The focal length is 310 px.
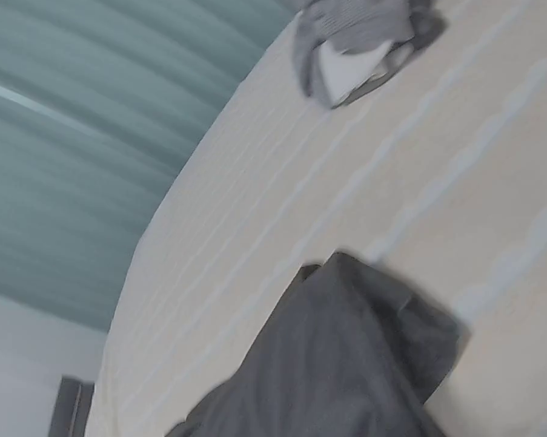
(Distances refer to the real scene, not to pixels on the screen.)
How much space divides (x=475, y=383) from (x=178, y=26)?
1631 millimetres

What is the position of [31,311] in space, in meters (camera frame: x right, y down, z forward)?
(-1.966, 0.624, 2.094)

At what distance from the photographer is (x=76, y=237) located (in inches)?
73.31

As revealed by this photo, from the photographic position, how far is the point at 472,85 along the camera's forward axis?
0.214 m

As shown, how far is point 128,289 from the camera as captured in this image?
1.183m

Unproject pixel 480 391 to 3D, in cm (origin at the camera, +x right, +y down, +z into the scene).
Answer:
(9.4, 7.2, 10.9)

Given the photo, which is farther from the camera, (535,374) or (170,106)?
(170,106)

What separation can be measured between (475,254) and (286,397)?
0.139m

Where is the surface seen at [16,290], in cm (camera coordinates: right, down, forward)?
(-199.5, 43.0, 199.6)

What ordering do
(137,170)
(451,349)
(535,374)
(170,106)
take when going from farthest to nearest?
(137,170) → (170,106) → (451,349) → (535,374)

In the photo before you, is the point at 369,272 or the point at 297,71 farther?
the point at 297,71

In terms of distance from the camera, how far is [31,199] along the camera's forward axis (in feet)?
5.458

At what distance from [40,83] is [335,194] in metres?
1.730

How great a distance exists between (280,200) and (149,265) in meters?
0.722

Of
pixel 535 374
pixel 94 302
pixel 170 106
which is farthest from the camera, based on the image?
pixel 94 302

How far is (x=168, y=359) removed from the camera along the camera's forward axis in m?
0.442

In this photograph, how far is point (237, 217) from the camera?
0.472 m

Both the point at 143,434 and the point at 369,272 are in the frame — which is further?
the point at 143,434

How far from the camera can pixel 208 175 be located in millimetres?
826

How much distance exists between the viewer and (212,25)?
1360mm

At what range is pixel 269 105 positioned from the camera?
65.8cm

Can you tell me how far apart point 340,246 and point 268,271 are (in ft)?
0.323

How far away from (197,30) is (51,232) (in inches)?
57.53
